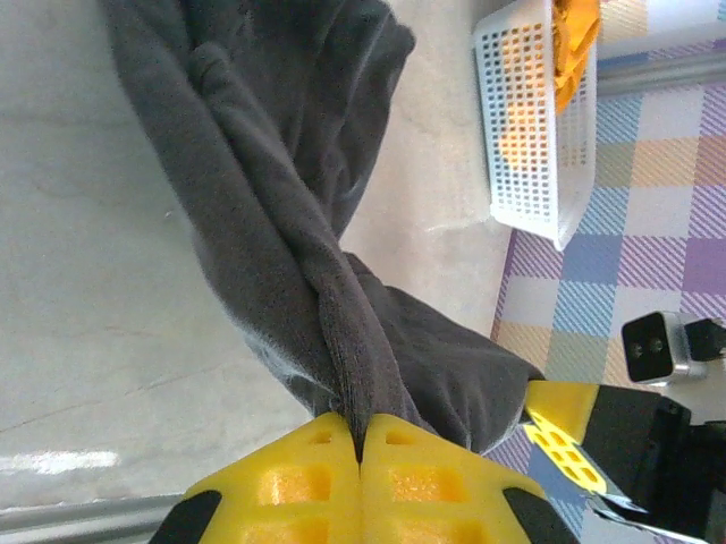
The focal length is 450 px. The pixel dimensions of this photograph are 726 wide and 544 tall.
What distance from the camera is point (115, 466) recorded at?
0.813ft

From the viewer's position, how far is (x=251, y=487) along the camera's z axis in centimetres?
6.4

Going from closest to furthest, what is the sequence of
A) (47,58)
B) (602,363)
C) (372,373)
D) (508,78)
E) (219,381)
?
(372,373) < (47,58) < (219,381) < (508,78) < (602,363)

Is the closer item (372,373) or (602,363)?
(372,373)

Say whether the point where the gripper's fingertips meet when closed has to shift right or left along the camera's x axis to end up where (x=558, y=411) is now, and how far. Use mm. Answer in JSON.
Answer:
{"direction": "right", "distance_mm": 108}

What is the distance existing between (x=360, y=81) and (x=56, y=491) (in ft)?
1.098

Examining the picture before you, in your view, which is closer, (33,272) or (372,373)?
(372,373)

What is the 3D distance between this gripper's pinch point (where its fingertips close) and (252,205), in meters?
0.087

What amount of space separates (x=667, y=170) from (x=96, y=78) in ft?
2.757

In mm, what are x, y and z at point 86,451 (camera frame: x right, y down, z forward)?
(-144, 95, 235)

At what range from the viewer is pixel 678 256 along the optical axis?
0.698m

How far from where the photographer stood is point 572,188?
0.745 metres

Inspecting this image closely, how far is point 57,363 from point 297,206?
0.161 meters

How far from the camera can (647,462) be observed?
0.221m

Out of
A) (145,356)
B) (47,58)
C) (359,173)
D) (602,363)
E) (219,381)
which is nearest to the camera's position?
(47,58)

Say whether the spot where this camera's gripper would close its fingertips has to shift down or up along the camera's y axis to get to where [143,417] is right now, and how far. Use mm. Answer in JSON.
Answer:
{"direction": "down", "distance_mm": 49}

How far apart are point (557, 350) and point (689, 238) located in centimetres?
26.9

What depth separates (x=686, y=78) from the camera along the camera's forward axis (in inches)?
29.49

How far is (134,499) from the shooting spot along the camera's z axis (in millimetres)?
259

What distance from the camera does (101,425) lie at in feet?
0.786

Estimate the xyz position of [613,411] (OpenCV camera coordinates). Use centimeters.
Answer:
(13.3, 7.2, 22.9)

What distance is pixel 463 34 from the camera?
0.536 m

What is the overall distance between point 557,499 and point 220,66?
29.60 inches

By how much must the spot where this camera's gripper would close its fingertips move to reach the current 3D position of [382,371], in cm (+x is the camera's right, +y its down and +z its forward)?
(0.6, -1.1, 2.0)

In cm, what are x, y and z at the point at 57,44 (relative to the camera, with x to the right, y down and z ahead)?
(-14.0, -10.7, 20.6)

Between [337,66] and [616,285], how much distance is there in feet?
2.058
